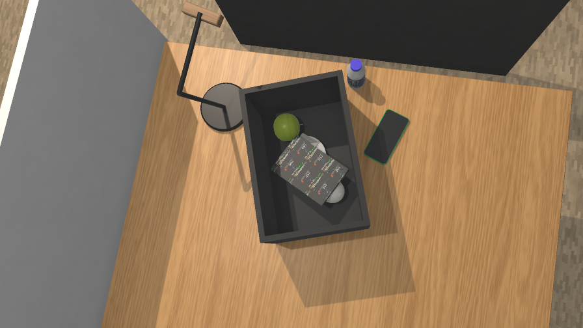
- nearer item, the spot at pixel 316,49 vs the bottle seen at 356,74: bottle seen at 356,74
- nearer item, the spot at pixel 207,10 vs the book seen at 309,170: spot at pixel 207,10
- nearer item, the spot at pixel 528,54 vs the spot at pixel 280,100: spot at pixel 280,100
